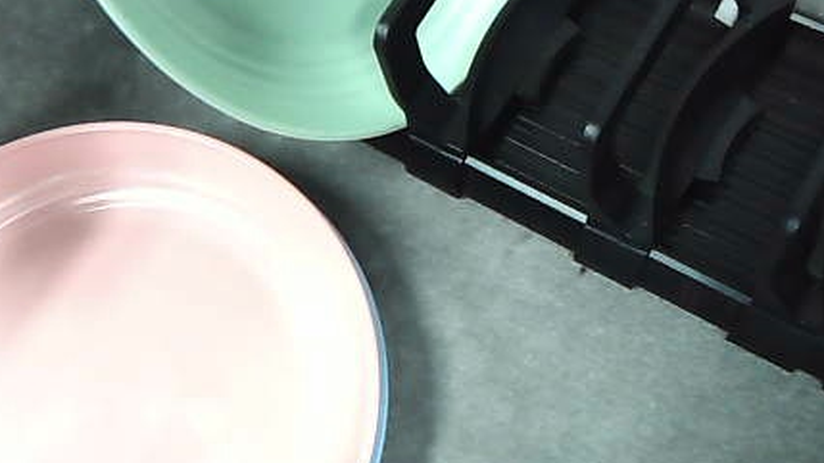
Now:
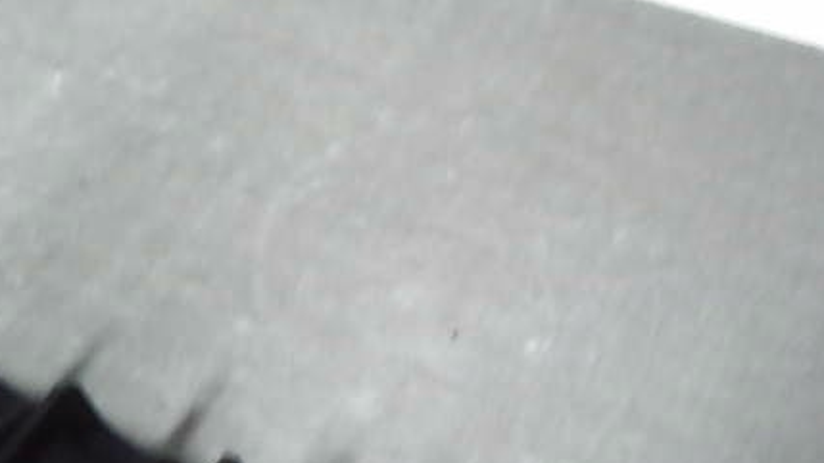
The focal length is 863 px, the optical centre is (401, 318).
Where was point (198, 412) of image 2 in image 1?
out of view
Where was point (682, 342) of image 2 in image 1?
out of view
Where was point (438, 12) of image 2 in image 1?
out of view
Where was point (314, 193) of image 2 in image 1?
out of view
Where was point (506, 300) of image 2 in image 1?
out of view
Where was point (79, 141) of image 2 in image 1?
out of view
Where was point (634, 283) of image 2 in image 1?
out of view
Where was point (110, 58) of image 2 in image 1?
out of view
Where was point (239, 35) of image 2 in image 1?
out of view
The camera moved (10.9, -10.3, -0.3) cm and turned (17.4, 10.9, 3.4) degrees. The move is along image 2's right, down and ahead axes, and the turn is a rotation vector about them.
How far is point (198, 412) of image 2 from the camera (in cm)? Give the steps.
Same point in image 1: out of view, so can't triangulate
Depth ~ 40.3 cm
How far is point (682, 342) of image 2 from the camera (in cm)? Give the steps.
Same point in image 1: out of view, so can't triangulate
Depth ~ 42.1 cm
